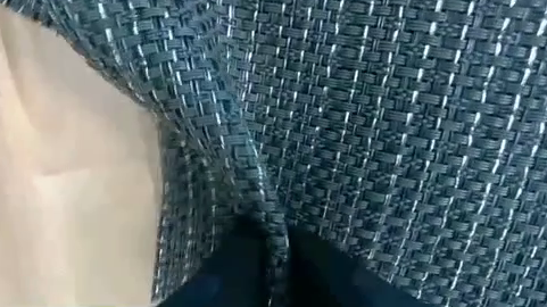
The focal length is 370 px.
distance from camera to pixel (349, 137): 9.4 centimeters
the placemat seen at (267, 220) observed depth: 8.9 centimeters
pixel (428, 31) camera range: 8.9 centimeters
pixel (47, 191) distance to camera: 8.1 centimeters
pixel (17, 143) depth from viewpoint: 8.0 centimeters
